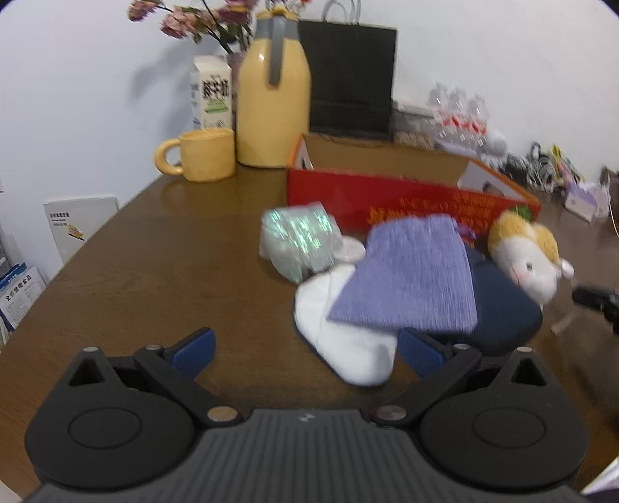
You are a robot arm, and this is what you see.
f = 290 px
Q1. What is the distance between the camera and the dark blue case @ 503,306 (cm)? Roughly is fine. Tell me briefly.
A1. Around 16 cm.

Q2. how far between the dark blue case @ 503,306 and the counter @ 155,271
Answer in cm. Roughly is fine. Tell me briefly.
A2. Roughly 29 cm.

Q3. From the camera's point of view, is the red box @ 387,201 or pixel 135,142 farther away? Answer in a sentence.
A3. Pixel 135,142 sits farther back.

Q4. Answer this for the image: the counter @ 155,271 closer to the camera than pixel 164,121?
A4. Yes.

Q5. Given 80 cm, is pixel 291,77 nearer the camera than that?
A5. Yes.

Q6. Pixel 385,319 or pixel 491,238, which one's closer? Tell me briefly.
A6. Pixel 385,319.

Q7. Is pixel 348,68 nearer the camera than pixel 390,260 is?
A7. No.

